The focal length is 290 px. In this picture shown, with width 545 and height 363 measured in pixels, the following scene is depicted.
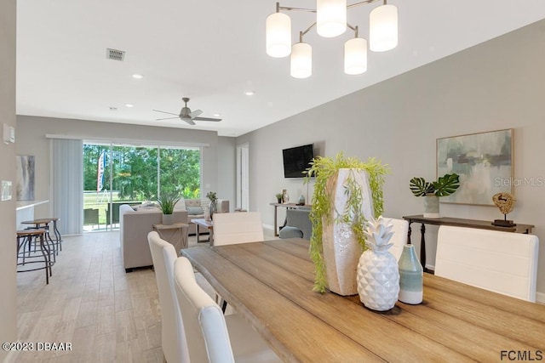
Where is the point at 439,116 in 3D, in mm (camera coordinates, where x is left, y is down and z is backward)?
(-2049, -803, -3604)

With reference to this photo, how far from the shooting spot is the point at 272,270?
1.47m

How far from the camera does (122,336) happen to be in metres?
2.27

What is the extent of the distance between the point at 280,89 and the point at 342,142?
141 centimetres

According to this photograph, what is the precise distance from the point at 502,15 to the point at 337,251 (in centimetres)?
289

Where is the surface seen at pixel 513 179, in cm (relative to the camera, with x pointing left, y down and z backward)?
(-241, -2, -293)

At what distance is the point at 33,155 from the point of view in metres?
6.37

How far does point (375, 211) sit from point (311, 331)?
59 cm

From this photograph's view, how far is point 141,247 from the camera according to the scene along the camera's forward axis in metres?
3.93

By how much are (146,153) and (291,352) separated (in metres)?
7.69

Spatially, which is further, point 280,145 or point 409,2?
point 280,145

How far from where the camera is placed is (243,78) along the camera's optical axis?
4.18 metres

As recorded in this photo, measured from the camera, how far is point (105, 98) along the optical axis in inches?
199

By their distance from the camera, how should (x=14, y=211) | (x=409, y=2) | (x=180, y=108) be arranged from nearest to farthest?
(x=14, y=211), (x=409, y=2), (x=180, y=108)

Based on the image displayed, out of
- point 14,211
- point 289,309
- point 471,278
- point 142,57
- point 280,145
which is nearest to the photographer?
point 289,309

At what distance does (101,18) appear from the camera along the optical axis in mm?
2631

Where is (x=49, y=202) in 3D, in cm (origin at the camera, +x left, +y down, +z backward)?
(490, 47, -647)

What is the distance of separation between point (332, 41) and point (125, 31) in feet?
6.74

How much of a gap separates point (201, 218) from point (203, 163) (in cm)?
245

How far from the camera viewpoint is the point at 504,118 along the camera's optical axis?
3.01 m

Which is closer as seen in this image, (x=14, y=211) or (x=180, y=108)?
(x=14, y=211)

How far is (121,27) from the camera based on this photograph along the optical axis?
279 centimetres

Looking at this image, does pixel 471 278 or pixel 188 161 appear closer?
pixel 471 278
